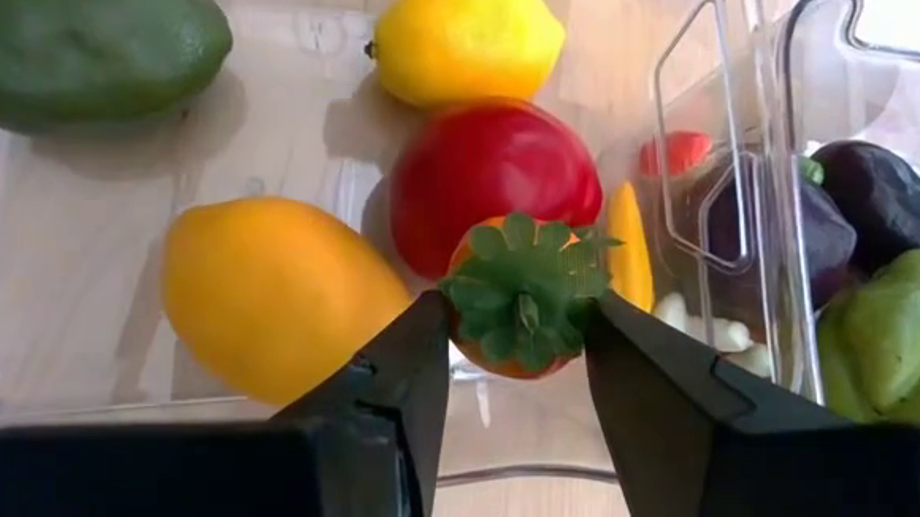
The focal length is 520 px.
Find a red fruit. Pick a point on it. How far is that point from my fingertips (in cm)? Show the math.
Where the fingertips would meet: at (510, 321), depth ≈ 10.9 cm
Red fruit: at (495, 160), depth ≈ 14.8 cm
Forward = object depth - fingertip depth = 14.8 - 10.9 = 3.9 cm
Right of the fingertips ≈ 0.0 cm
Down from the fingertips ≈ -3.9 cm
Straight-line distance = sqrt(forward^2 + right^2 + down^2) = sqrt(3.9^2 + 0.0^2 + (-3.9)^2) = 5.5 cm
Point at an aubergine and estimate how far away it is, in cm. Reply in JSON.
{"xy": [885, 200], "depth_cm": 23.4}
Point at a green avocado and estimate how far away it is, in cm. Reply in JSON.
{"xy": [92, 40], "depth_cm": 13.9}
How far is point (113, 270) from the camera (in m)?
0.17
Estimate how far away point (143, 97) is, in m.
0.15
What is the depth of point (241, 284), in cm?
13.8
